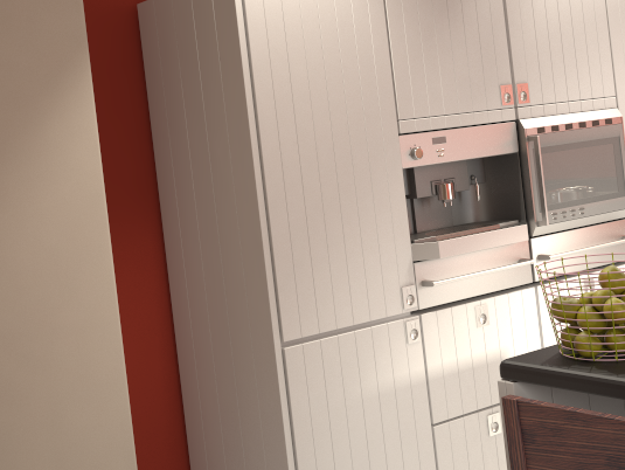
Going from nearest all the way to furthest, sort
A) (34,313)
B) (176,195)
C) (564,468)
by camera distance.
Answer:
1. (564,468)
2. (34,313)
3. (176,195)

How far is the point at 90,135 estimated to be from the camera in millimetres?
3444

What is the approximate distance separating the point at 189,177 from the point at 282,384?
2.78 feet

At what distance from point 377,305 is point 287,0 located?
1138 mm

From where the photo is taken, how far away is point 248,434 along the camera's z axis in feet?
12.3

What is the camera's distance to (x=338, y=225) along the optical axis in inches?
145

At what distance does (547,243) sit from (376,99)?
1.04 metres

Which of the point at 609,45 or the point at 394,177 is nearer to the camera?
the point at 394,177

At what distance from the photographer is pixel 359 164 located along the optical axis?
374 centimetres

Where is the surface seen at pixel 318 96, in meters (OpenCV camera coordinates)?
(0.02, -0.49, 3.63)

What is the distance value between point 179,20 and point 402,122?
907 millimetres

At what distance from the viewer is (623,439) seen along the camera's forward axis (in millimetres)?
2229

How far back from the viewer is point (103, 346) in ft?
11.4

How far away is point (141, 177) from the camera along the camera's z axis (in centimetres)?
404

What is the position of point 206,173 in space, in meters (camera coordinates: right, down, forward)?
(-0.39, -0.22, 3.74)

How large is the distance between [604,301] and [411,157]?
1317 mm

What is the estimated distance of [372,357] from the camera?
12.4ft

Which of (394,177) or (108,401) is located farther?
(394,177)

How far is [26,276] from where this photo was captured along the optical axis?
131 inches

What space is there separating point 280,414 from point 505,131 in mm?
1480

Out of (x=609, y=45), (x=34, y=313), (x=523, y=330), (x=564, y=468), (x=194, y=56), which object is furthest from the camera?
(x=609, y=45)

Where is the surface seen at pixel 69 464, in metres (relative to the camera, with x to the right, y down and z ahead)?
(-0.80, 0.76, 3.42)

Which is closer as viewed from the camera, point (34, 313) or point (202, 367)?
point (34, 313)
